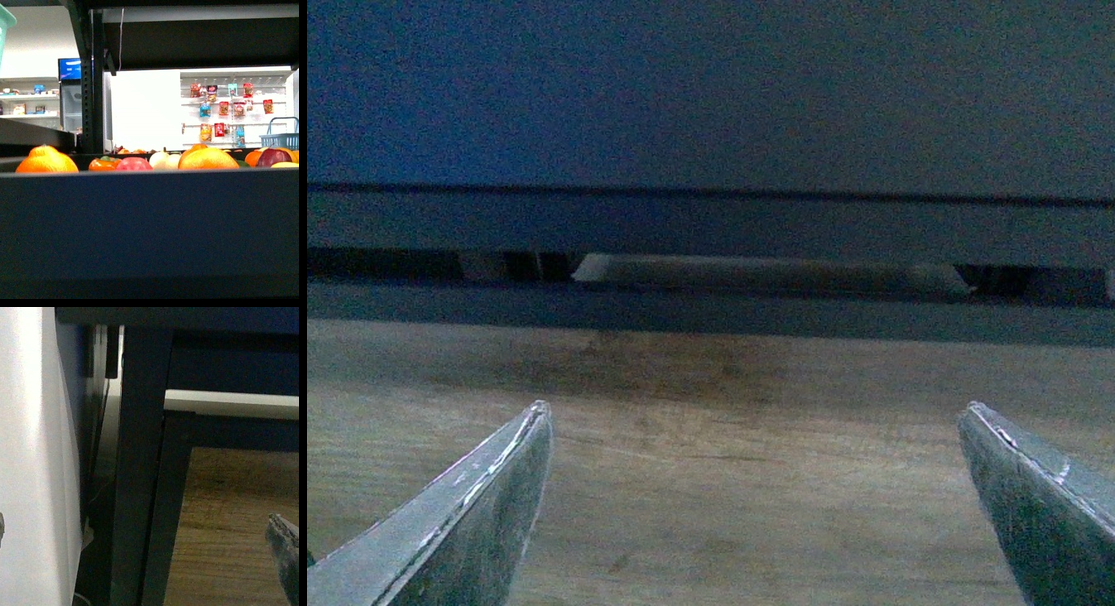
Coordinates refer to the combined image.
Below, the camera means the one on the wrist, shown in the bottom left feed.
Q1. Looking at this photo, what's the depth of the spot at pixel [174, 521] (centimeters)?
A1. Depth: 38.3 centimeters.

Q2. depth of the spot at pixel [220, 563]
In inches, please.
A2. Around 17.3 inches.

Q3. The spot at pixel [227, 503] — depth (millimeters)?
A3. Roughly 386 millimeters.

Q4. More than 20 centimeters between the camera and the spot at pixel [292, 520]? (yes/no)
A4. yes

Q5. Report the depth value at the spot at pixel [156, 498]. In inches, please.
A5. Somewhere near 14.3 inches.

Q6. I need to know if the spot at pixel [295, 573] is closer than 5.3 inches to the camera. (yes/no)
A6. yes

